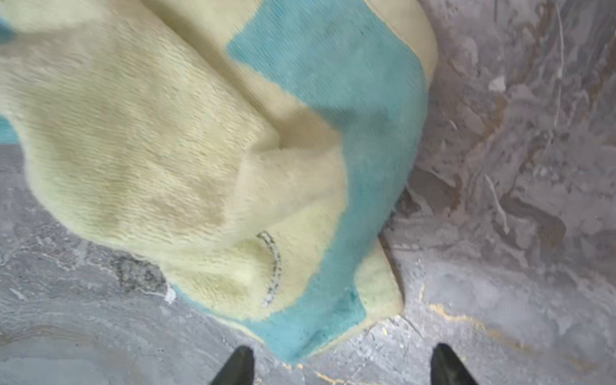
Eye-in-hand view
The depth at the surface at (50, 339) is 9.3 inches.
From where the picture was taken, the surface at (39, 252) is about 9.0 inches away.
Looking through the camera, the surface at (596, 193) is about 4.9 inches away.
The actual distance between the surface at (39, 252) and the surface at (590, 306) is close to 11.1 inches.
The z-distance from the camera to the surface at (369, 173) is 4.9 inches.
